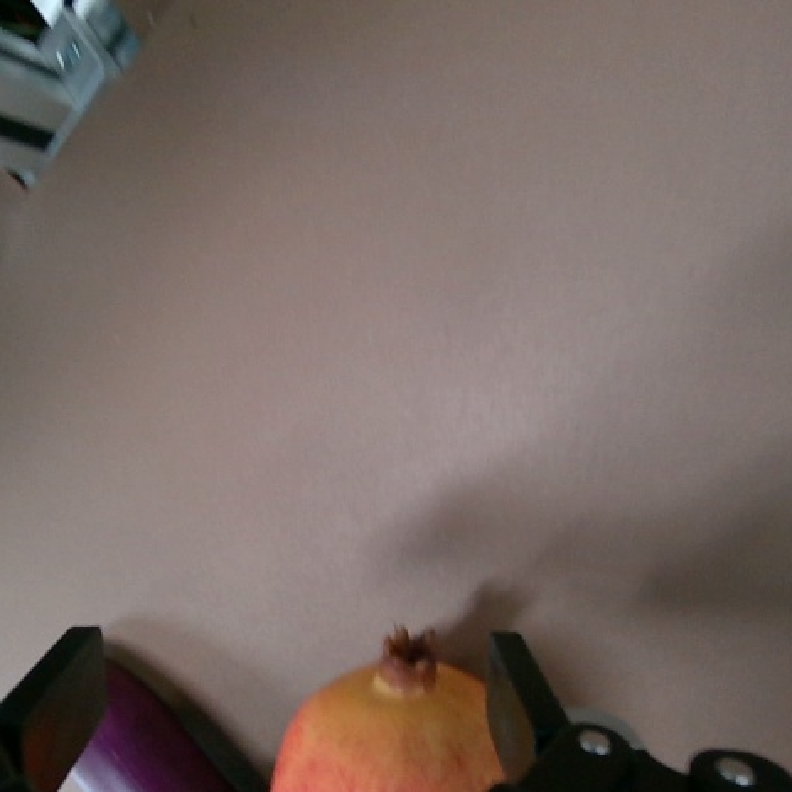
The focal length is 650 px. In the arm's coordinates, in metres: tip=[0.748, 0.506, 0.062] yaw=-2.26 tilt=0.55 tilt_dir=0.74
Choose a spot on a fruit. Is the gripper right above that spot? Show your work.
Fruit: at (390, 752)
Going straight down, the gripper lands at: (411, 576)
Error right in the image ≈ 0.020 m, after correcting for the viewing angle (in raw pixels, the point is left of the landing spot)
Error up in the image ≈ -0.026 m
Image right, in the arm's axes = (cos(yaw), sin(yaw)) = (cos(-2.26), sin(-2.26)) = (-0.636, -0.772)
Image up, in the arm's axes = (-sin(yaw), cos(yaw)) = (0.772, -0.636)
Move = error right × image right + error up × image up = 0.020 × (-0.636, -0.772) + (-0.026) × (0.772, -0.636) = (-0.033, 0.001) m
Goal = tip + move = (0.748, 0.506) + (-0.033, 0.001) = (0.715, 0.507) m
Distance to move = √((-0.033)² + 0.001²) = 0.033 m
Lined up (within 0.02 m)? 0.033 ≥ 0.02, so no
